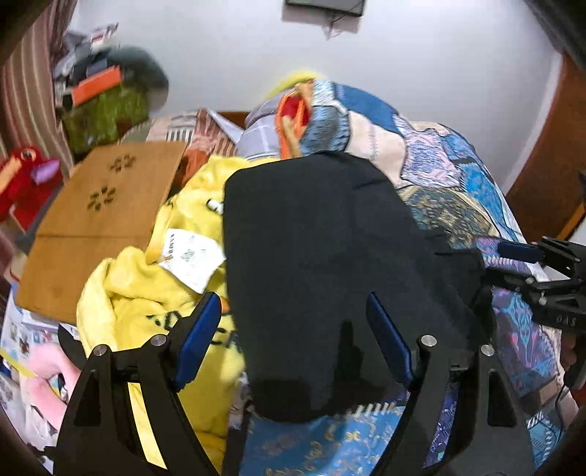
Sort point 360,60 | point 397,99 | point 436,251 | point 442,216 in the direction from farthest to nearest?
1. point 397,99
2. point 360,60
3. point 442,216
4. point 436,251

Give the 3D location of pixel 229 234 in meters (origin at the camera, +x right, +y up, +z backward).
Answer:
(-0.056, 0.001, -0.194)

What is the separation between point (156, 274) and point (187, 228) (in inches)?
2.30

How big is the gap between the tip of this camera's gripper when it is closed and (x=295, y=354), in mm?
48

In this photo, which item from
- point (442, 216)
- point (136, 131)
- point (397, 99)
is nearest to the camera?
point (442, 216)

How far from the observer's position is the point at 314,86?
0.426 meters

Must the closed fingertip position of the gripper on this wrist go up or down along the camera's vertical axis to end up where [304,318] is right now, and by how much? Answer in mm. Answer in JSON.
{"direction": "down", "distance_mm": 24}

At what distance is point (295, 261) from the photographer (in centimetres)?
17.4

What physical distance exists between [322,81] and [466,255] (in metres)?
0.470

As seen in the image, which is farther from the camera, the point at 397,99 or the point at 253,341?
the point at 397,99

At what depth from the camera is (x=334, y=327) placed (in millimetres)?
149

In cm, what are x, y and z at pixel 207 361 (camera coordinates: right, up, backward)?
(-6.7, -9.8, -14.7)

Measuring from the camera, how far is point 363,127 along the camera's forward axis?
417mm

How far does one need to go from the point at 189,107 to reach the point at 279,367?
58.29 inches

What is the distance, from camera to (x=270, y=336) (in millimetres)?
146

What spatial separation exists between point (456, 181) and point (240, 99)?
120.8cm

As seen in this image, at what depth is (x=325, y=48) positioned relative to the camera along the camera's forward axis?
88.6 centimetres

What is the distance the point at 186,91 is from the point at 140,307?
1.380 m

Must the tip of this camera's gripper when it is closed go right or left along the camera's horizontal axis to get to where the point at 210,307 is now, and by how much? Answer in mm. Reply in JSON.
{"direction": "left", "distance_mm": 39}

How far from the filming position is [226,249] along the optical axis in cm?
18.9

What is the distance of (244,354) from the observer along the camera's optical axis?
0.143 meters

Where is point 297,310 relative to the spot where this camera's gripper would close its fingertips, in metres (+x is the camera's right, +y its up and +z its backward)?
(0.003, -0.019, -0.025)

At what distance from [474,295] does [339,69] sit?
4.189ft

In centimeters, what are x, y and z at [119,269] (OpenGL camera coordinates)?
(-20.4, -4.0, -20.3)

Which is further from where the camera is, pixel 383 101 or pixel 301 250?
pixel 383 101

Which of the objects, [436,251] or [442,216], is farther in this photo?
[442,216]

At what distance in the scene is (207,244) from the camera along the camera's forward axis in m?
0.200
